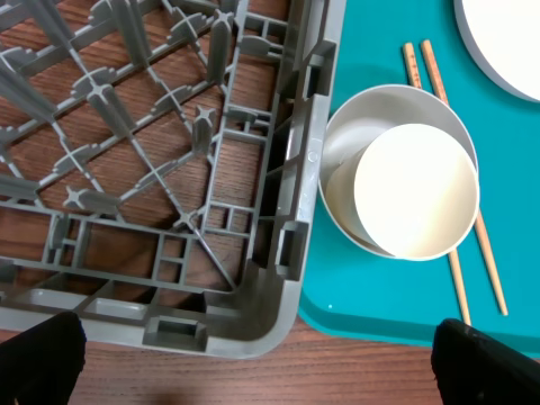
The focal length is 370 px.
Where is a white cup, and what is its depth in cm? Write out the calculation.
Pixel: (402, 187)
Opposite edges: (370, 143), (449, 251)
Size in the image = √((449 - 370)² + (251 - 143)²) = 134 px
Actual size ≈ 7.7 cm
Distance = focal length × actual size / size in the image = 370 × 7.7 / 134 = 21.3 cm
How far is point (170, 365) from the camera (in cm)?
26.2
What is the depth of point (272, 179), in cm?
24.7
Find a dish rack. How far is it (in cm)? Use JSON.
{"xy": [150, 309], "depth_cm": 19.7}
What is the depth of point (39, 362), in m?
0.08
